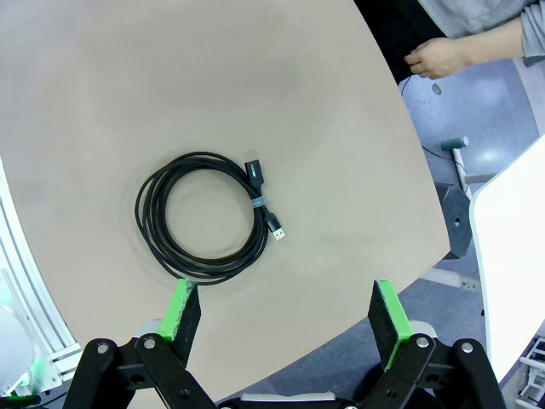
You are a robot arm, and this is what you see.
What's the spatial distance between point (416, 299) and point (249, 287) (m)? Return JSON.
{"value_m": 1.471}

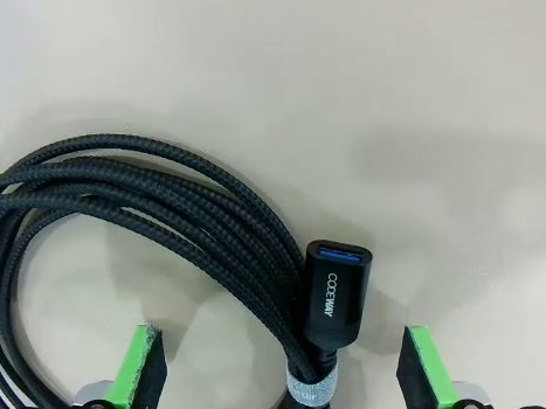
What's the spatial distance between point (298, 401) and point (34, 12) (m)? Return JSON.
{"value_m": 0.153}

